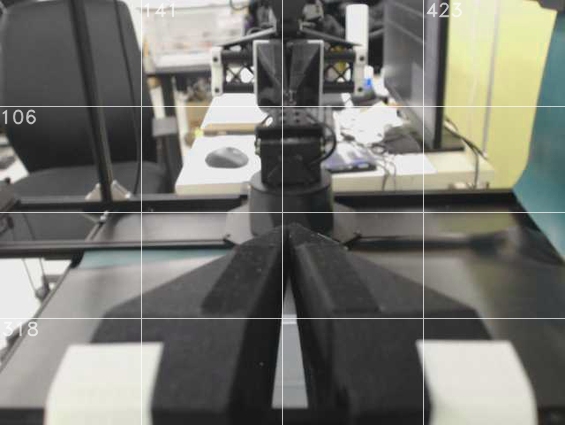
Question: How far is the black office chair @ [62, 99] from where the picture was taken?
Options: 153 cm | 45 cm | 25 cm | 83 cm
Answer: 153 cm

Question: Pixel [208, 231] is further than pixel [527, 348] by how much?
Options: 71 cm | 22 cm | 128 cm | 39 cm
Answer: 22 cm

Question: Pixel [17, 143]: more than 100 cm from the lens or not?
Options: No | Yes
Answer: Yes

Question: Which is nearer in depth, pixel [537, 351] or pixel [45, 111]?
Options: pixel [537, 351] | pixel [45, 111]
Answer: pixel [537, 351]

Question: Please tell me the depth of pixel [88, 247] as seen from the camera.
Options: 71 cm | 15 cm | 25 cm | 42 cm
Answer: 71 cm

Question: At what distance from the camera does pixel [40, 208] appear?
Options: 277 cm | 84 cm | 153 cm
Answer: 84 cm

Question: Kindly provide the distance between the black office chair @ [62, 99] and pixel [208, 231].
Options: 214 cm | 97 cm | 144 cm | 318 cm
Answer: 97 cm

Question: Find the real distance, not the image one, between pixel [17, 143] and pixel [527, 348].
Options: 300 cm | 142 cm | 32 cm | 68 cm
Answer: 142 cm

